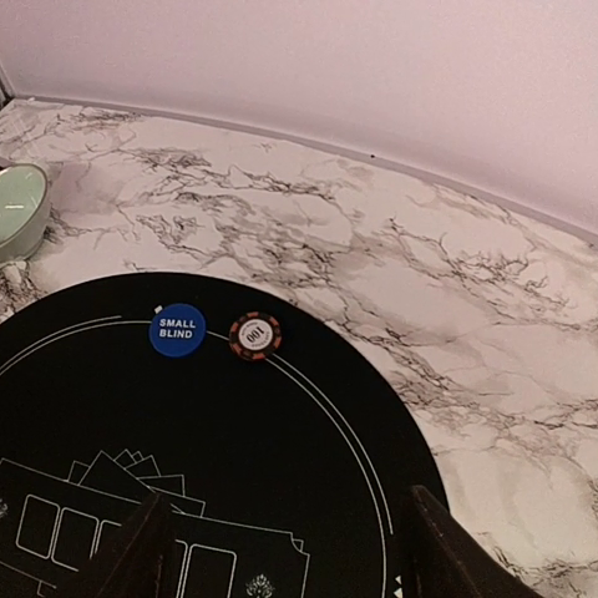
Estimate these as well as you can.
axial distance tip to the blue small-blind disc seen at (177, 330): 24 centimetres
lens-to-single chip seen at (256, 335) distance: 33 centimetres
sideways offset of the blue small-blind disc seen at (177, 330) from fingertips: left by 9 centimetres
